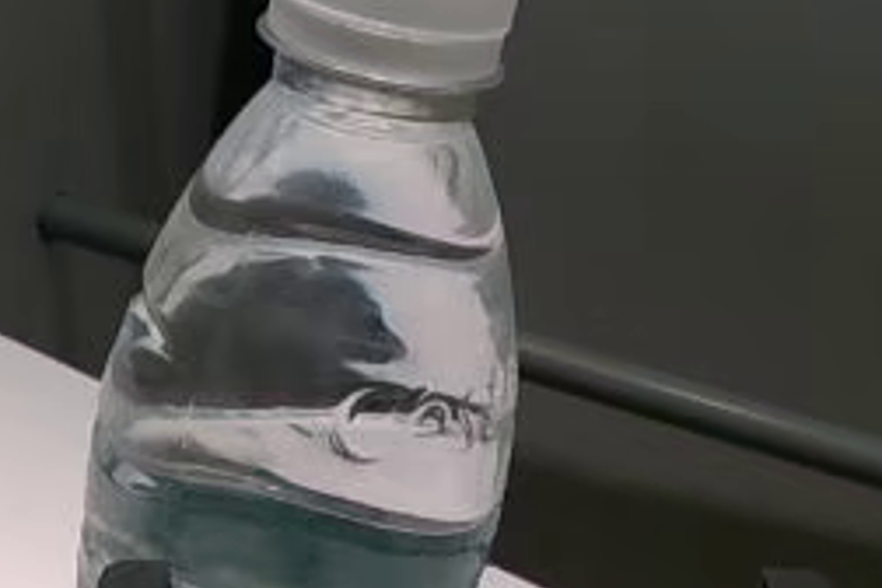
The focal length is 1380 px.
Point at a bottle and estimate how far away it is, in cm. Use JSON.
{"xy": [313, 383], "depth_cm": 17.4}
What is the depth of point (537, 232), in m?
0.854
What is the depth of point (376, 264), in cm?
17.0
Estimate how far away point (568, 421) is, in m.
0.914
